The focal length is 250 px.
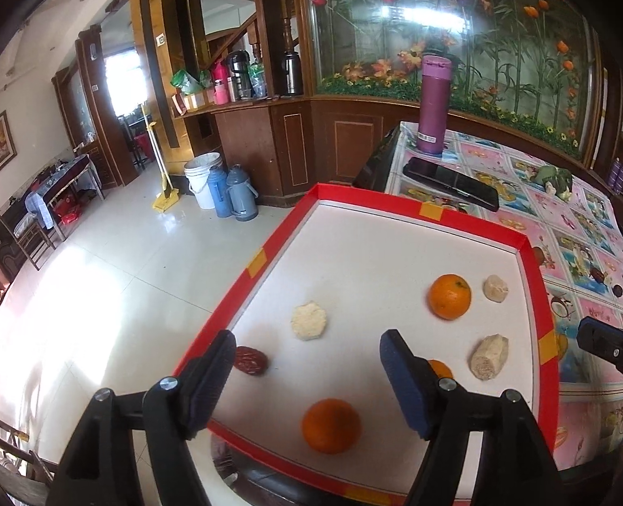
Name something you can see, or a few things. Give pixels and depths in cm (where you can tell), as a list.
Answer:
- red tray (533, 272)
- dark red date (251, 360): 14.8 cm

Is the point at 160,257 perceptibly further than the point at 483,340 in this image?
Yes

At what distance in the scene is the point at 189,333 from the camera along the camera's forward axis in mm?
1039

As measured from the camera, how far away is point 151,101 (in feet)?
4.733

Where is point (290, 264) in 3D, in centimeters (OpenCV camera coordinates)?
(-1.9, 1.1, 22.8)

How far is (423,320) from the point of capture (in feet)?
0.570

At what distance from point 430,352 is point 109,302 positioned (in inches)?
68.74

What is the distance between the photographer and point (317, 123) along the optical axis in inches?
52.81

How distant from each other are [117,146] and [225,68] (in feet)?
7.190

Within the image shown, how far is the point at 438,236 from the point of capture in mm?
246

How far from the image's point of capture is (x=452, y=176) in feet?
1.160

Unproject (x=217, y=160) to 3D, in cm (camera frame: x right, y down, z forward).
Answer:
(-66.3, -66.4, 159.7)

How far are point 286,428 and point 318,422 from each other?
0.115 feet

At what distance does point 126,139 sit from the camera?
2.480m

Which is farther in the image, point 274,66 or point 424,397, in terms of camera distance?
point 274,66

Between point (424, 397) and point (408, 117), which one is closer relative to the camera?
point (424, 397)

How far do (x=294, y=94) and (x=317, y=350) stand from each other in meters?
1.568

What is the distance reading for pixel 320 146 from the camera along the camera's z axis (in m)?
1.450
